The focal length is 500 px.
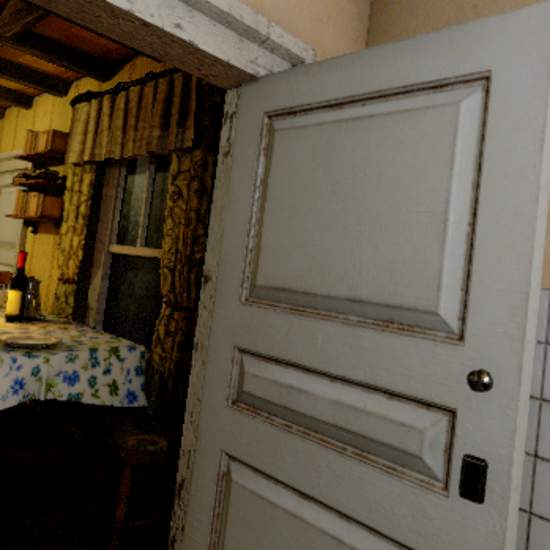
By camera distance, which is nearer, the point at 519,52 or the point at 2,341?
the point at 519,52

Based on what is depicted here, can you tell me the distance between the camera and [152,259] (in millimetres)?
3504

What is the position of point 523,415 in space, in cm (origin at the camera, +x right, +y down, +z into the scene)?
(57, 32, 116)

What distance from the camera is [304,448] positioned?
155cm

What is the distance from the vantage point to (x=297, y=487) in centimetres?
156

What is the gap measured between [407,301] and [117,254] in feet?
9.66

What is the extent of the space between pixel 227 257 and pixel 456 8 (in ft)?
4.51

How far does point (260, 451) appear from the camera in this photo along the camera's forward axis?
5.51 ft

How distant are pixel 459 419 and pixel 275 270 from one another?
2.45 feet

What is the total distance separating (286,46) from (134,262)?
223 centimetres

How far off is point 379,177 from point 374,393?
2.01 feet

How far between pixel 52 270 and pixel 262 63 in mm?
3336

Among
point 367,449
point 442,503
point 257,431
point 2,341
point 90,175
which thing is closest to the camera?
point 442,503

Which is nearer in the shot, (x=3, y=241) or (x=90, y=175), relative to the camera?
(x=90, y=175)

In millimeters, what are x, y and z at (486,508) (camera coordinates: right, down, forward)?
(483, 529, 1172)

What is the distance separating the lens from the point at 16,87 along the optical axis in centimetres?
499

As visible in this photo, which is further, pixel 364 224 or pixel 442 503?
pixel 364 224

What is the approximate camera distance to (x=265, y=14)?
72.4 inches

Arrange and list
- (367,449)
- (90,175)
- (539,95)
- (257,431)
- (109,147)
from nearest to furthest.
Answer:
(539,95) → (367,449) → (257,431) → (109,147) → (90,175)

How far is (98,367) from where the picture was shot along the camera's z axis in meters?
2.79

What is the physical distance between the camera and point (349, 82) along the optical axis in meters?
1.54

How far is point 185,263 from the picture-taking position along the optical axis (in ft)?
9.32

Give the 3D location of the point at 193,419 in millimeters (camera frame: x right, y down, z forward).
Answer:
(-315, 554, 1988)
